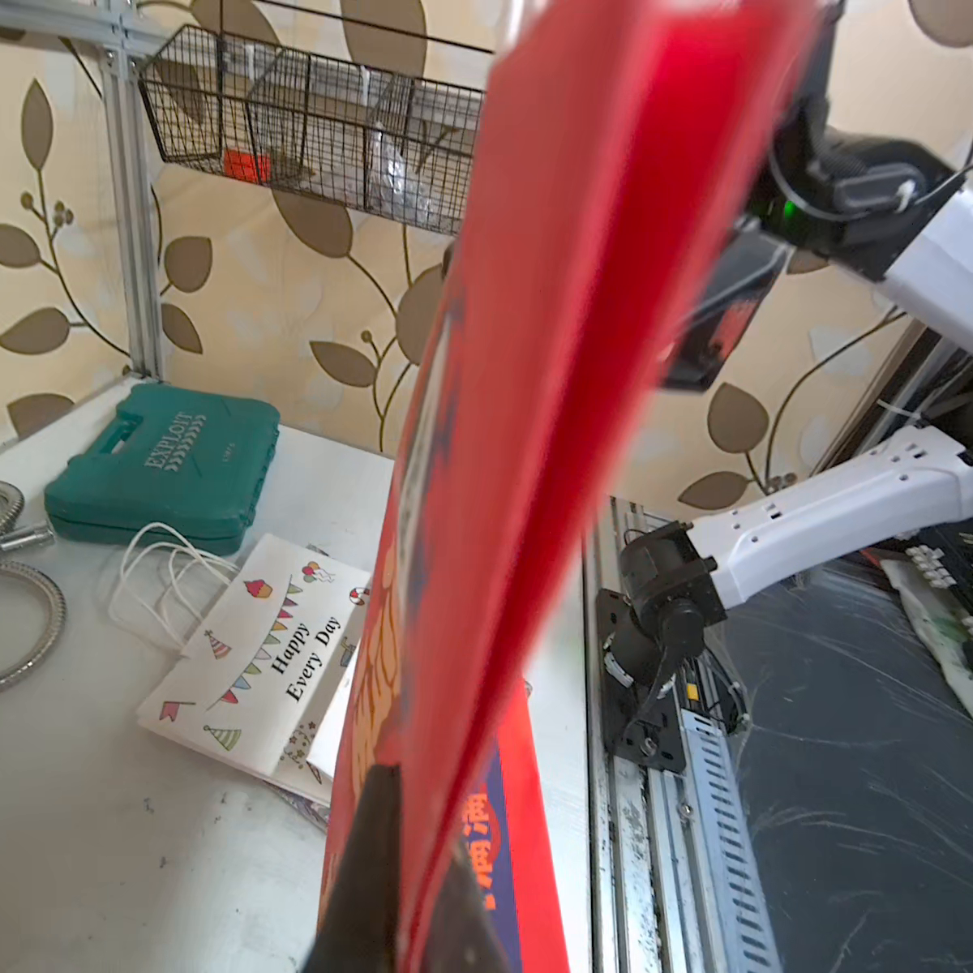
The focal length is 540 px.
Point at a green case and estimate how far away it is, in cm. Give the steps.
Location: (178, 460)
Endpoints: (78, 455), (261, 485)
Apparent size = sqrt((261 - 78)^2 + (485 - 455)^2) = 185 px
Actual size ≈ 19.0 cm
Depth = focal length * actual size / apparent size = 540 * 19.0 / 185 = 55.5 cm
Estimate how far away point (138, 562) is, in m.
0.541
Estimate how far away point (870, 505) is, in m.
0.419
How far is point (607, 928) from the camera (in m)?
0.373
